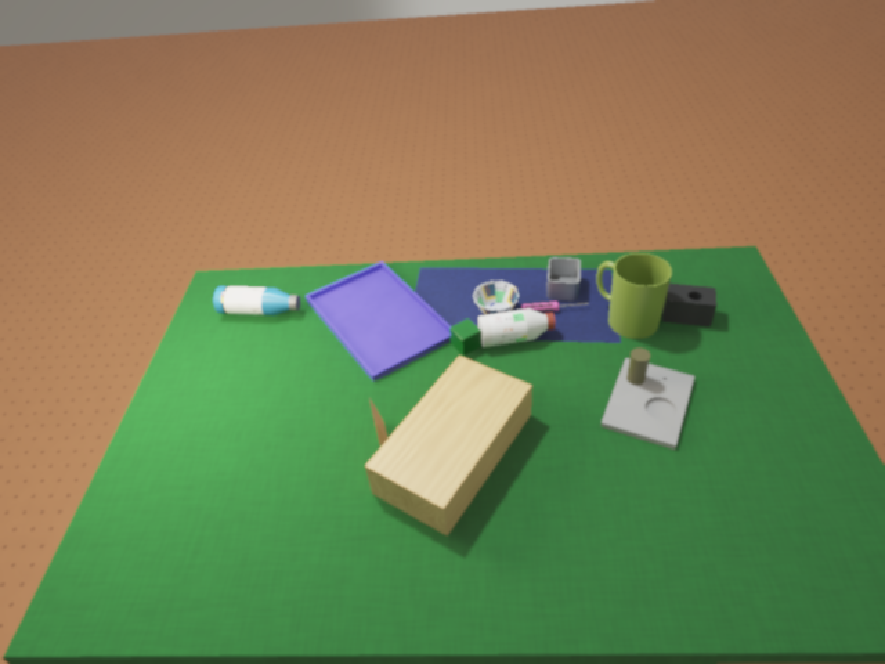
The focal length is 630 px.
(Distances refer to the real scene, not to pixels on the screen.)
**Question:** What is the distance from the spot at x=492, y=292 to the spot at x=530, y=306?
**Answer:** 80 millimeters.

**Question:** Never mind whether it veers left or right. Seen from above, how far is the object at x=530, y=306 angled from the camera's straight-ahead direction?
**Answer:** 89°.

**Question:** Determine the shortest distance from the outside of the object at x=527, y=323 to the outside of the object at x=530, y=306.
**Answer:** 28 millimeters.

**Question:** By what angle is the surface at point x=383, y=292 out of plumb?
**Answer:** 90°.

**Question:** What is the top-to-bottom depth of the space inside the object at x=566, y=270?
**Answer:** 40 millimeters.

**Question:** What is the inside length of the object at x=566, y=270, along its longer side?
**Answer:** 70 millimeters.

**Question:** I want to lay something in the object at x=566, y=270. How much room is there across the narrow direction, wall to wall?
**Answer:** 53 millimeters.

